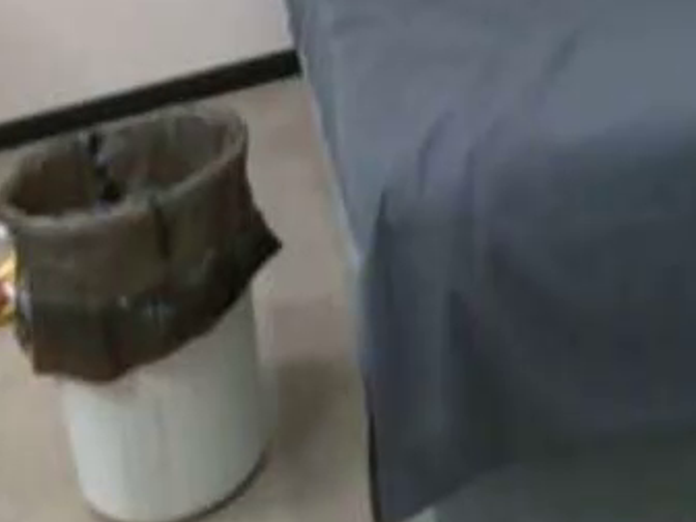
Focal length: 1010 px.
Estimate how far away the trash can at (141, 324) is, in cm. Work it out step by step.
True size: about 21.5 cm
Endpoints: (30, 357), (249, 294)
Apparent size = sqrt((249 - 30)^2 + (357 - 294)^2) = 228 px
Distance = focal length * true size / apparent size = 1010 * 21.5 / 228 = 95.2 cm
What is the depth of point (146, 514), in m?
0.983
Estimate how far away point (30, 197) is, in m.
1.021
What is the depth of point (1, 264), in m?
1.623
